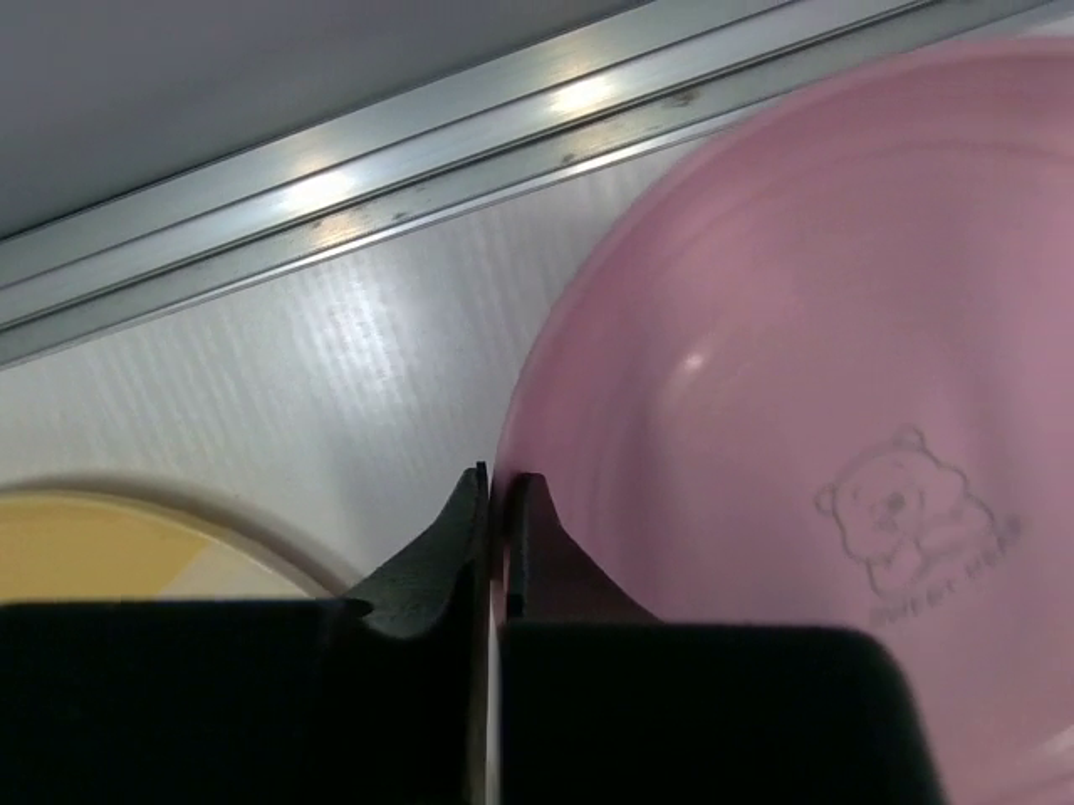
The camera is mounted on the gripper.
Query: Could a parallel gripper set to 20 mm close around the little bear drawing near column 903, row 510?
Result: No.
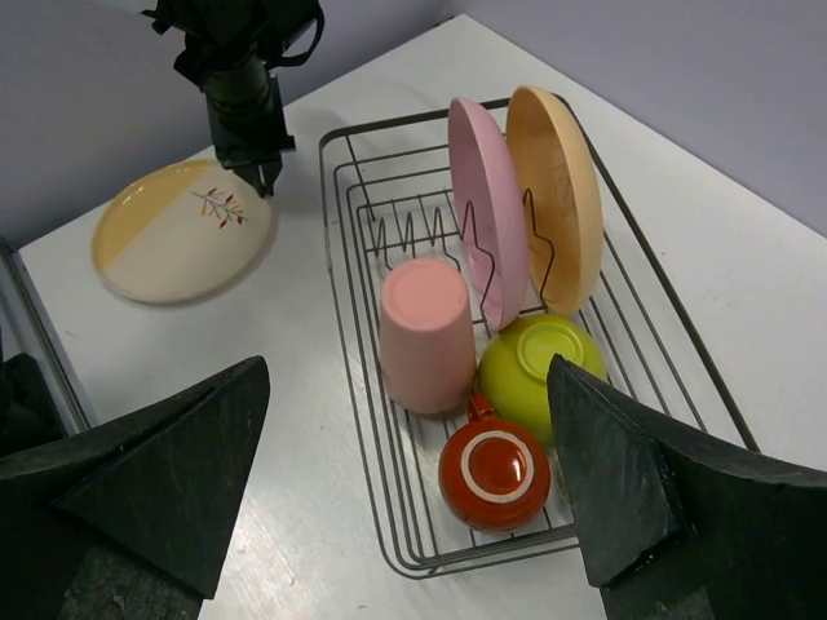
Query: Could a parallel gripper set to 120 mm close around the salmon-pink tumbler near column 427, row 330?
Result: Yes.
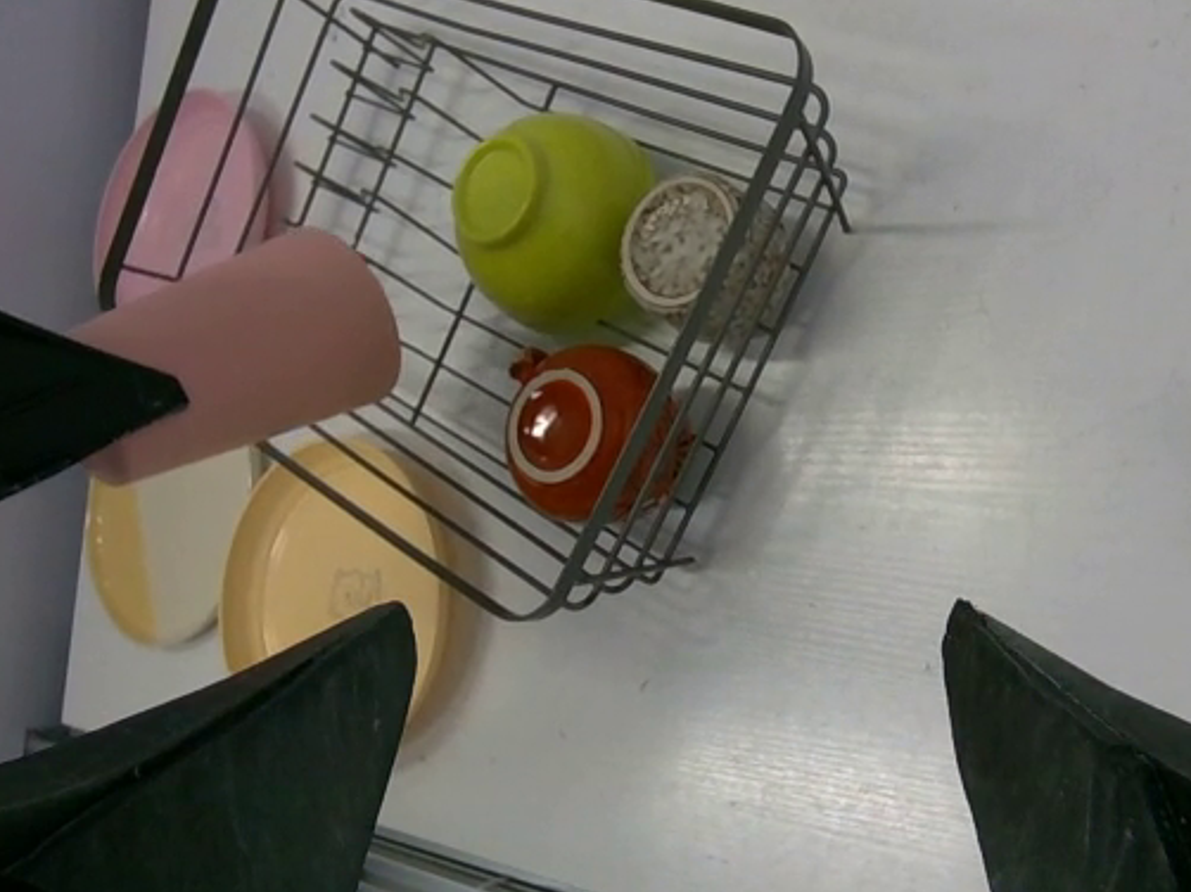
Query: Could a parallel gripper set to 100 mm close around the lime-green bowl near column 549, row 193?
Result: Yes.
